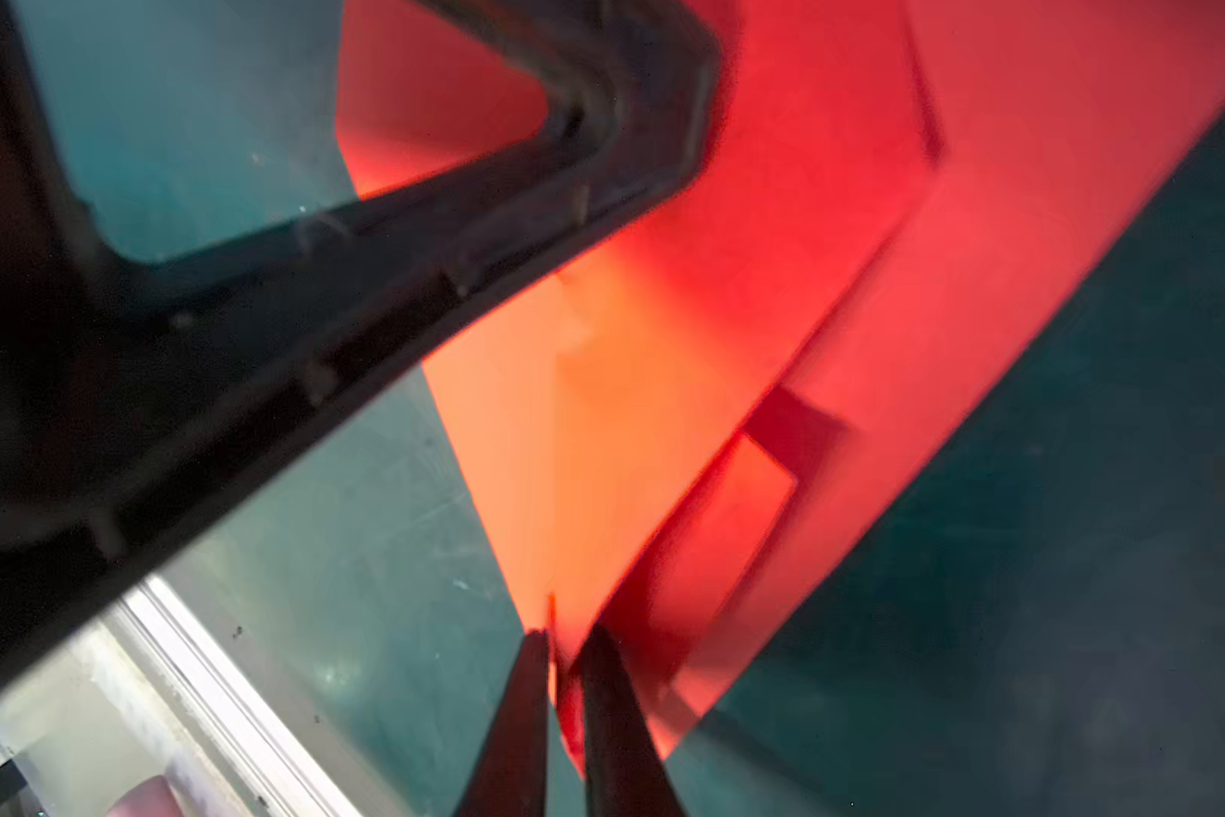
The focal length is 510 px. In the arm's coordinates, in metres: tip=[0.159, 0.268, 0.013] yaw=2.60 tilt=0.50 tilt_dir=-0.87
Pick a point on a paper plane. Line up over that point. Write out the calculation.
Paper plane: at (813, 181)
Spot straight below the gripper: (567, 642)
Gap right in the picture ≈ 0.032 m
Gap up in the picture ≈ 0.079 m
Picture right, in the arm's axes = (cos(yaw), sin(yaw)) = (cos(2.60), sin(2.60)) = (-0.857, 0.516)
Picture up, in the arm's axes = (-sin(yaw), cos(yaw)) = (-0.516, -0.857)
Move = gap right * picture right + gap up * picture up = 0.032 * (-0.857, 0.516) + 0.079 * (-0.516, -0.857) = (-0.068, -0.051) m
Goal = tip + move = (0.159, 0.268) + (-0.068, -0.051) = (0.091, 0.217) m
Distance to move = sqrt((-0.068)^2 + (-0.051)^2) = 0.085 m
Already lined up (within 0.02 m)? 0.085 >= 0.02, so no
